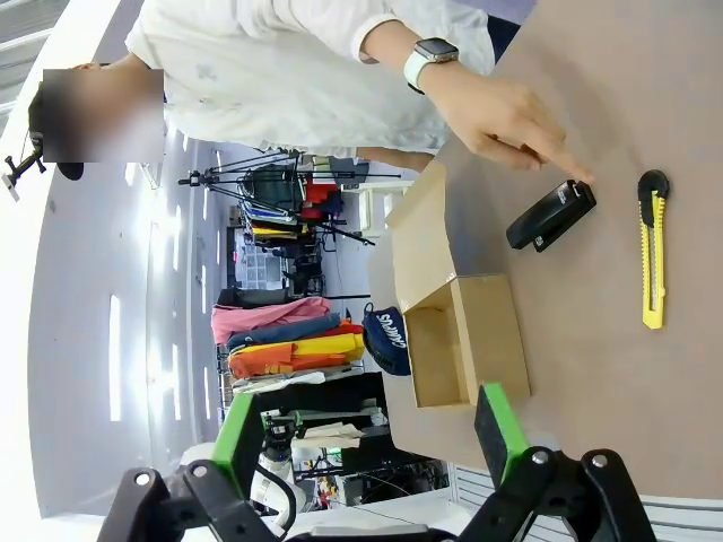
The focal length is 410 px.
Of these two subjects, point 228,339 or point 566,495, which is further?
point 228,339

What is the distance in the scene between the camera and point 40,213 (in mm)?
1992

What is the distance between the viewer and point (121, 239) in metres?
3.49

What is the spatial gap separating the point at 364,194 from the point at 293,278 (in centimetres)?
438.1

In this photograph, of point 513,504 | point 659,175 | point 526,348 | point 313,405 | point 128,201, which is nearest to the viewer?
point 513,504

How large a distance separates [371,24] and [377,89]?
290mm

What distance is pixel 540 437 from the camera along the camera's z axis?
0.50m

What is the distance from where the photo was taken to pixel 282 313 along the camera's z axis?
232.0 cm

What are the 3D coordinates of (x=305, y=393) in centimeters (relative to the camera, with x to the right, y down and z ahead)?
(-29.7, 60.7, 210.3)

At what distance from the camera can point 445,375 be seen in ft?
2.45

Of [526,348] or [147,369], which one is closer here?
[526,348]

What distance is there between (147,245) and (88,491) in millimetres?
2979

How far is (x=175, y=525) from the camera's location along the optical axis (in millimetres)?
83

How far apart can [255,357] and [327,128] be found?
1.61 metres

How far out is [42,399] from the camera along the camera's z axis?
1.82 metres

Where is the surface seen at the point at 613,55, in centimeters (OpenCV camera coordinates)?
(26.2, -23.2, 32.4)

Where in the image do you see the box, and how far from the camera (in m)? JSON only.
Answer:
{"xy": [463, 339], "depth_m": 0.539}

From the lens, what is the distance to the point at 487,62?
27.26 inches

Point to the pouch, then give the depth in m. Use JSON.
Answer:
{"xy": [389, 337], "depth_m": 0.974}

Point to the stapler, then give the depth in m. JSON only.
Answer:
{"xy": [551, 215], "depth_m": 0.414}
